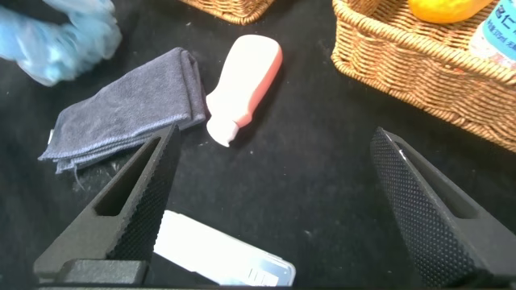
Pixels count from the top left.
Prompt: Tell me the width of the pink squeeze tube in the real world. I need it in centimeters.
Response: About 4.6 cm, judging by the image.

Prompt: Quick question, how long is the pink squeeze tube in centimeters?
Response: It's about 11.4 cm long.

Prompt: What's the depth to the pink squeeze tube in centimeters?
Response: Depth: 25.7 cm.

